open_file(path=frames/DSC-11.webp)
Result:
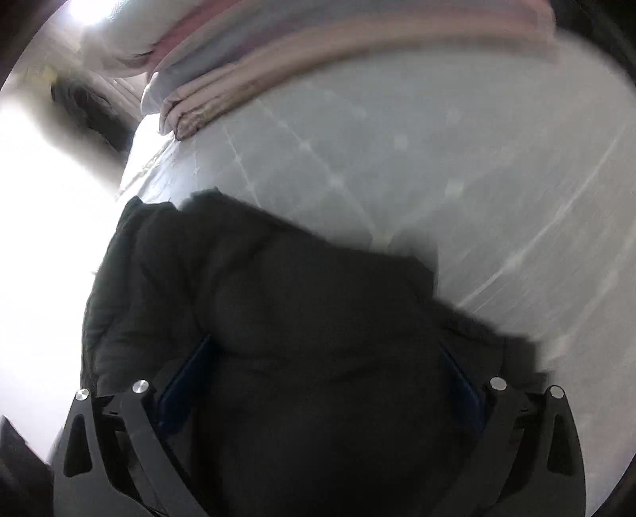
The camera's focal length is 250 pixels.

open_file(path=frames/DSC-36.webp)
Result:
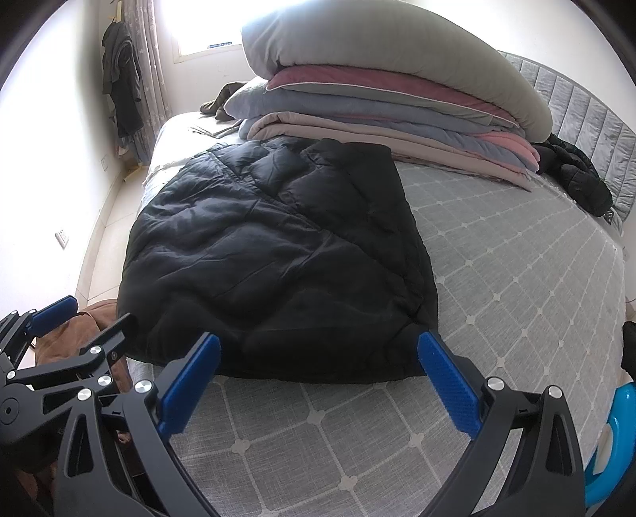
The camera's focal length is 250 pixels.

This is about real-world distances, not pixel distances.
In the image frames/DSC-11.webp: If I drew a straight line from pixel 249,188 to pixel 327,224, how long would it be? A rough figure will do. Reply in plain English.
The distance of pixel 249,188 from pixel 327,224 is about 0.12 metres.
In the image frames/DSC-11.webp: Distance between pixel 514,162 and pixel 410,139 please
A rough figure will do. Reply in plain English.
In the real scene, pixel 514,162 and pixel 410,139 are separated by 0.10 metres, point to point.
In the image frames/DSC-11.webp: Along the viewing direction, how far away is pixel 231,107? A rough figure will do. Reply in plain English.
The camera depth at pixel 231,107 is 0.37 metres.
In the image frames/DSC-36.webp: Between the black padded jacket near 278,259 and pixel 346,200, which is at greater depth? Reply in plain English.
Of the black padded jacket near 278,259 and pixel 346,200, the camera is farther from pixel 346,200.
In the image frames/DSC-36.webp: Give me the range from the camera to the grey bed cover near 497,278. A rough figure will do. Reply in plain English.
The grey bed cover near 497,278 appears at a camera distance of 0.31 metres.
